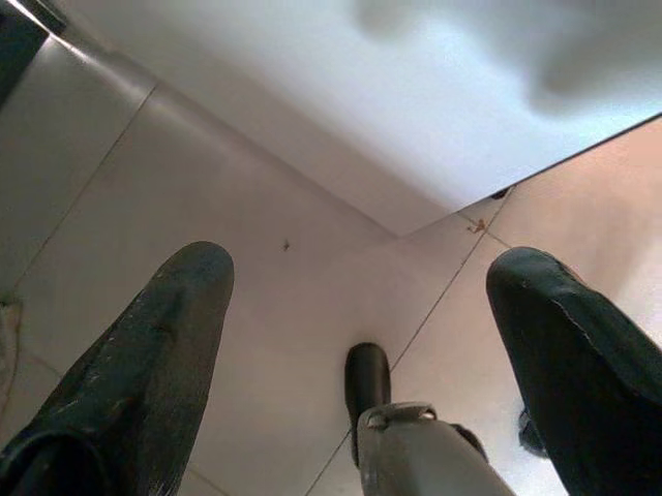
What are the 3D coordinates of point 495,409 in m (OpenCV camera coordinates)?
(0.247, 0.247, 0.640)

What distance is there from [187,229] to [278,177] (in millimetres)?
167

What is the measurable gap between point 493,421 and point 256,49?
1.995ft

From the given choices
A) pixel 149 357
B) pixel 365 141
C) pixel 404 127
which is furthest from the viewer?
pixel 365 141

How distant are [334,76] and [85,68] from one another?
0.649 metres

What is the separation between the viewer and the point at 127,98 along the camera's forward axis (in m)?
0.701

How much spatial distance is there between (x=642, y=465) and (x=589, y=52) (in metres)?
0.113

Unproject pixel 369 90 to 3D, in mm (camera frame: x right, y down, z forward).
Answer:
(21, -86, 236)

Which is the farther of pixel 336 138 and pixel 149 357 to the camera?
pixel 336 138

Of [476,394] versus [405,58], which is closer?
[405,58]

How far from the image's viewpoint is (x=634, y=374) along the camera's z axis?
61 mm

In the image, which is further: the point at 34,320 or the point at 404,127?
the point at 34,320

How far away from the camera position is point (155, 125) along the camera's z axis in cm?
69.5

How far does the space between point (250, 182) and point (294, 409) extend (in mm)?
358

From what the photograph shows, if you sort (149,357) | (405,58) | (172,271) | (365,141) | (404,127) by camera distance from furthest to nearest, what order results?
(365,141) > (404,127) > (405,58) > (172,271) > (149,357)

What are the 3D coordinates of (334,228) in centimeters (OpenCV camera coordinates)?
(0.4, -2.7, 66.0)

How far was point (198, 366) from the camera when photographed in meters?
0.081

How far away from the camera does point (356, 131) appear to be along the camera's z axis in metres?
0.320

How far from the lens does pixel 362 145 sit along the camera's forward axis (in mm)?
339

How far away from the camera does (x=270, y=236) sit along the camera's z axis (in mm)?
664

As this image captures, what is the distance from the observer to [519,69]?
0.148m

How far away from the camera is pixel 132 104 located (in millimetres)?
700

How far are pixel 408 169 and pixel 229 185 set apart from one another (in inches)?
16.35
